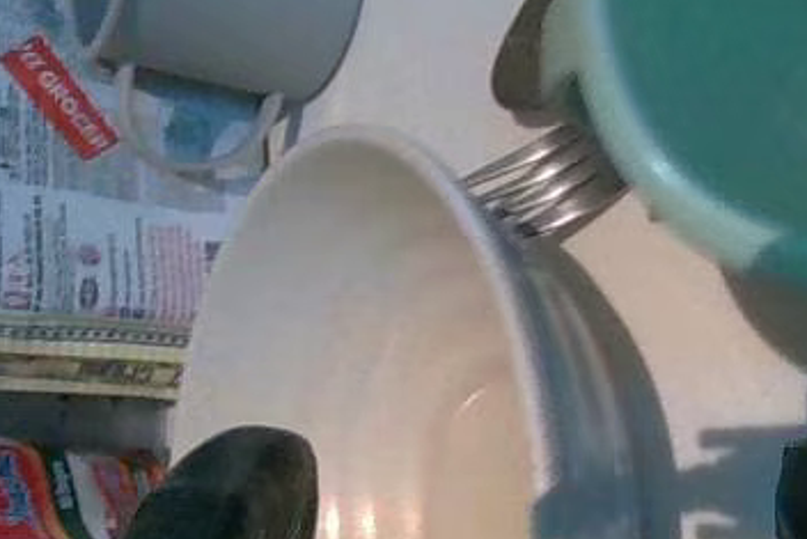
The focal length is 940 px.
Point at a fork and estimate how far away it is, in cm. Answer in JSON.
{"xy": [555, 182], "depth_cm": 22.0}
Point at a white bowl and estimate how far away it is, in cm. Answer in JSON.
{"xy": [372, 319], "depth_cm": 23.3}
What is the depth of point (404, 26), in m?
0.30
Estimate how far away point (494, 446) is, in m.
0.24
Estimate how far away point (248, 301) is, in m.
0.23
